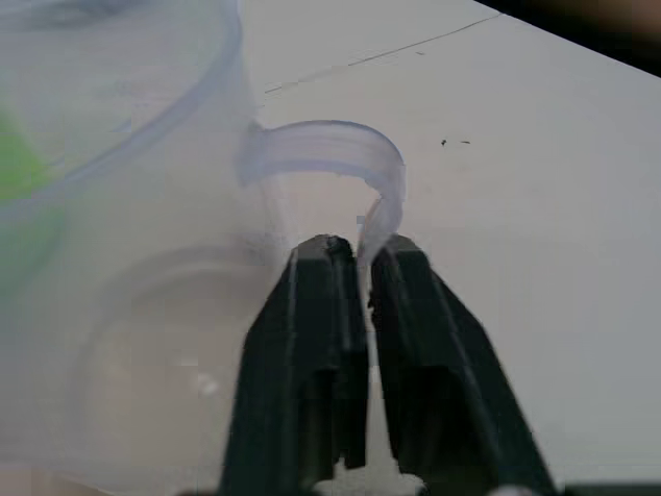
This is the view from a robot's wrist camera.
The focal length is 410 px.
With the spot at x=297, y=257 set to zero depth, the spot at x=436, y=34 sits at nine inches.
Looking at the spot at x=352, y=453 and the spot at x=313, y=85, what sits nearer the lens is the spot at x=352, y=453.
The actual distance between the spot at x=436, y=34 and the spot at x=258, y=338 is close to twelve inches.
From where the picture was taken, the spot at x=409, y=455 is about three inches away.
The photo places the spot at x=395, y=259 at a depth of three inches.
